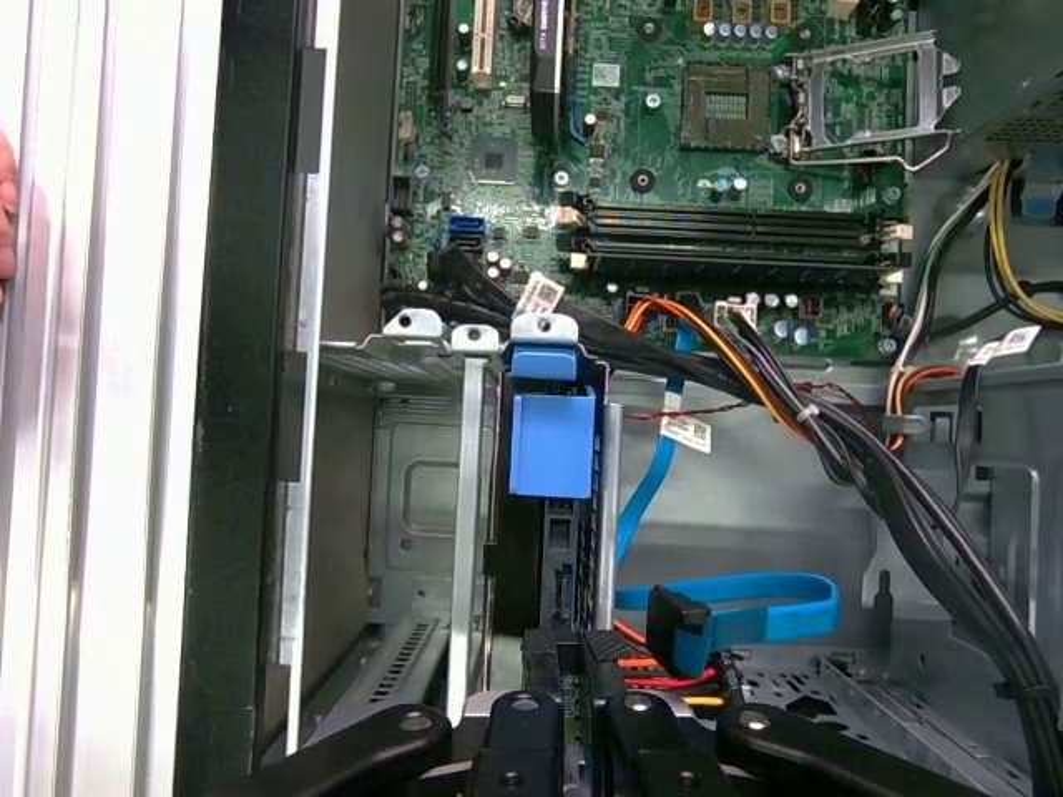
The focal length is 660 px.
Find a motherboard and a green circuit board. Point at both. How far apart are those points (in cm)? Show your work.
Motherboard: pixel (618, 148), depth ≈ 31.7 cm
Green circuit board: pixel (643, 57), depth ≈ 31.8 cm
Gap in the image plane ≈ 4.7 cm
Depth gap = 31.8 - 31.7 = 0.1 cm
Total distance = √(gap in the image plane² + depth gap²) = √(4.7² + 0.1²) = 4.7 cm
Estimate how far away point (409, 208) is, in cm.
31.4
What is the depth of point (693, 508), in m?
0.330
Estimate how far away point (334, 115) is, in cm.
16.7
